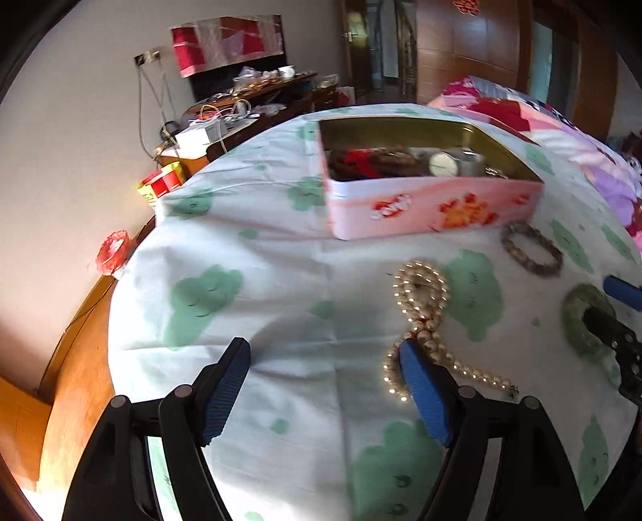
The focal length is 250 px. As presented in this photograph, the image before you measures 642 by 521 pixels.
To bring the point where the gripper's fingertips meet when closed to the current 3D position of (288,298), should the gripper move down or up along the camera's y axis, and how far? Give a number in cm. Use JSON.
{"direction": "up", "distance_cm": 2.2}

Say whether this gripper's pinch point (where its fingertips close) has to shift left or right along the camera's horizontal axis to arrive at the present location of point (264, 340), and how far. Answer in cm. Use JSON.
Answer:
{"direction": "left", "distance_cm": 3.0}

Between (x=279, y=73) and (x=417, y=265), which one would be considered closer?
(x=417, y=265)

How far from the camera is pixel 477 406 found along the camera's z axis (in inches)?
2.38

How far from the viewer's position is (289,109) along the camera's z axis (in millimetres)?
1282

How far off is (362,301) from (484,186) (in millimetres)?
123

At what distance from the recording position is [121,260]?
86.0 cm

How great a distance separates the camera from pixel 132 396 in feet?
0.35

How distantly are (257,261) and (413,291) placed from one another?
100 millimetres

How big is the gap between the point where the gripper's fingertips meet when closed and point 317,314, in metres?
0.01

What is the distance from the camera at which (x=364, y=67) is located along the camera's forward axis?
2533 millimetres

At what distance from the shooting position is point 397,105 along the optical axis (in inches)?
14.84

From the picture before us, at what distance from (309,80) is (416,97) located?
5.968 feet

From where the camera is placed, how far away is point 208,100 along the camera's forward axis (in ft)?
3.41

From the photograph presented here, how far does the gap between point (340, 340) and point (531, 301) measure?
13.6cm

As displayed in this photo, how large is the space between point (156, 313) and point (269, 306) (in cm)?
8.2

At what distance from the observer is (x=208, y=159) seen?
93.8cm

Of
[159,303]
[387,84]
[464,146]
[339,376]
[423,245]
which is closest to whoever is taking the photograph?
[339,376]

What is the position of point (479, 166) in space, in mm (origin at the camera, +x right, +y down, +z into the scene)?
(150, -105, 185)

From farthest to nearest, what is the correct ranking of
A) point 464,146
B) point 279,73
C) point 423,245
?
point 279,73 → point 464,146 → point 423,245

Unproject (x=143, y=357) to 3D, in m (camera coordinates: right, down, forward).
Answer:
(-0.115, 0.052, 0.120)

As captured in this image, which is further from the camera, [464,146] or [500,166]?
[464,146]

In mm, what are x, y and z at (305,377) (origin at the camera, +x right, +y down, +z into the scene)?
(-9, 47, 109)

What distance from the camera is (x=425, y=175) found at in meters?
0.22

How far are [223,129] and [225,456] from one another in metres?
1.19

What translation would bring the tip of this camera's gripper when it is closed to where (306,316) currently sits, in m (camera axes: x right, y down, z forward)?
(-0.009, -0.013, 0.001)

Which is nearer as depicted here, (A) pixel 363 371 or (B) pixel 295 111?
(A) pixel 363 371
